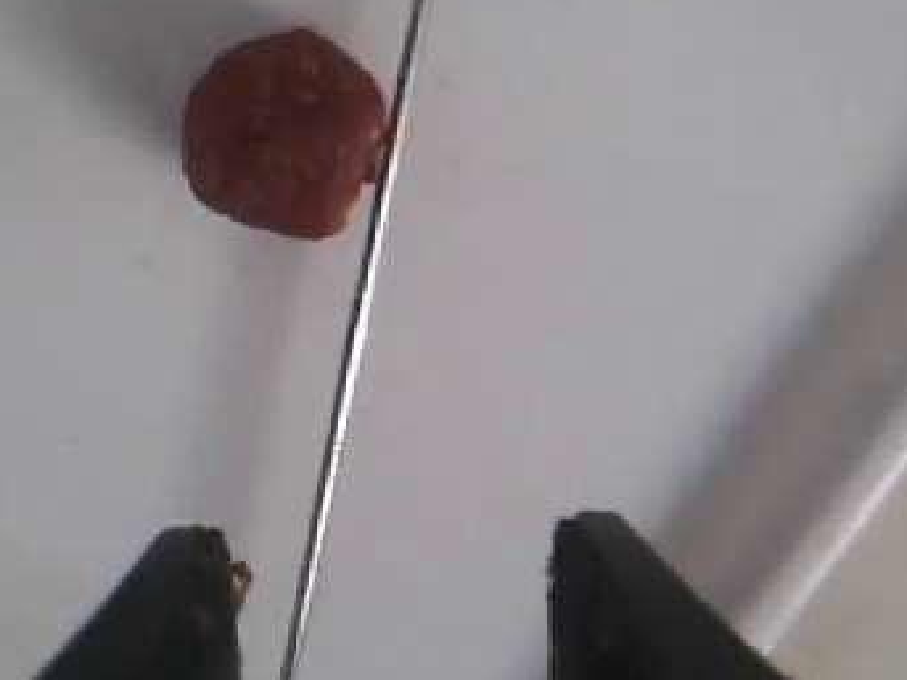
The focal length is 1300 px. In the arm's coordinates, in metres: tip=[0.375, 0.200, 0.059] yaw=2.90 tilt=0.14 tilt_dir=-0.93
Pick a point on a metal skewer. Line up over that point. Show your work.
Metal skewer: at (355, 345)
Going straight down, the gripper lands at: (430, 363)
Error right in the image ≈ -0.010 m
Error up in the image ≈ 0.003 m
Image right, in the arm's axes = (cos(yaw), sin(yaw)) = (cos(2.90), sin(2.90)) = (-0.971, 0.239)
Image up, in the arm's axes = (-sin(yaw), cos(yaw)) = (-0.239, -0.971)
Move = error right · image right + error up · image up = -0.010 · (-0.971, 0.239) + 0.003 · (-0.239, -0.971) = (0.009, -0.005) m
New position = tip + move = (0.375, 0.200) + (0.009, -0.005) = (0.384, 0.195) m
Length of the move = √(0.009² + (-0.005)²) = 0.010 m
Lined up already (within 0.02 m)? 0.010 < 0.02, so yes
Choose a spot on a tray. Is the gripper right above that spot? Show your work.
Tray: at (826, 9)
Going straight down, the gripper lands at: (430, 363)
Error right in the image ≈ 0.051 m
Error up in the image ≈ 0.052 m
Image right, in the arm's axes = (cos(yaw), sin(yaw)) = (cos(2.90), sin(2.90)) = (-0.971, 0.239)
Image up, in the arm's axes = (-sin(yaw), cos(yaw)) = (-0.239, -0.971)
Move = error right · image right + error up · image up = 0.051 · (-0.971, 0.239) + 0.052 · (-0.239, -0.971) = (-0.062, -0.038) m
New position = tip + move = (0.375, 0.200) + (-0.062, -0.038) = (0.313, 0.162) m
Length of the move = √((-0.062)² + (-0.038)²) = 0.073 m
Lined up (within 0.02 m)? 0.073 ≥ 0.02, so no
